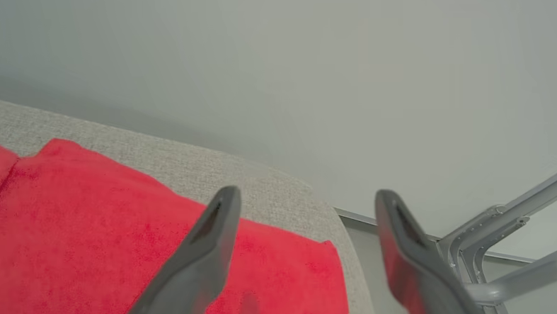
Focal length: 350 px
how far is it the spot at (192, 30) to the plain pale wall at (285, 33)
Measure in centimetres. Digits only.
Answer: 11.6
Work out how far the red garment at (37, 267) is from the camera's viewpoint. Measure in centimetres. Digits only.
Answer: 13.9
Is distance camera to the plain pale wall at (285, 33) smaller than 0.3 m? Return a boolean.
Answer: False
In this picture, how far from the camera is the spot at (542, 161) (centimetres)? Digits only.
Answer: 63.8
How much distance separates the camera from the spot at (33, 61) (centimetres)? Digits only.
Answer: 46.8
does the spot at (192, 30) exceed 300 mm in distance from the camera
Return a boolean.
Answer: True
